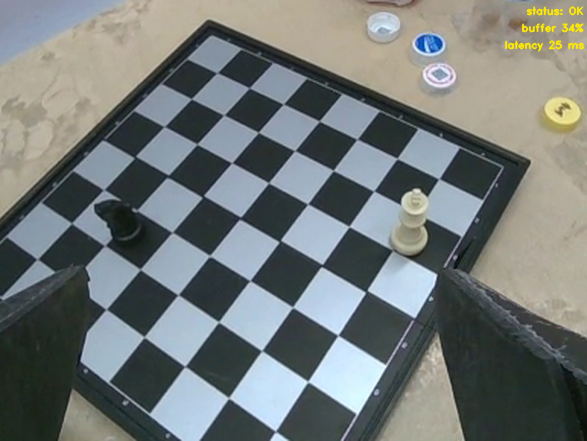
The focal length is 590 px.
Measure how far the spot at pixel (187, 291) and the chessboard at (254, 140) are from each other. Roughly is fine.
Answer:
13 cm.
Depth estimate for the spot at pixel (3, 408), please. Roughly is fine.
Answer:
11 cm.
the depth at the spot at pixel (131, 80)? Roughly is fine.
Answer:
54 cm.
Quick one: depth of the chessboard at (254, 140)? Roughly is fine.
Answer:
47 cm.
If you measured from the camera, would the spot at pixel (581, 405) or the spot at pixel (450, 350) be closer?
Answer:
The spot at pixel (581, 405).
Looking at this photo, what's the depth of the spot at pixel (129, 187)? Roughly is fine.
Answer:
46 cm.
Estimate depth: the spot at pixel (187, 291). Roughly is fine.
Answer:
41 cm.
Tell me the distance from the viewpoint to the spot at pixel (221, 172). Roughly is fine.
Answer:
46 cm.
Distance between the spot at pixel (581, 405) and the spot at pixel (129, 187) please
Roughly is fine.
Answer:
42 cm.
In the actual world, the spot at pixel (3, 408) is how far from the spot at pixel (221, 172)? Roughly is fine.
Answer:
36 cm.
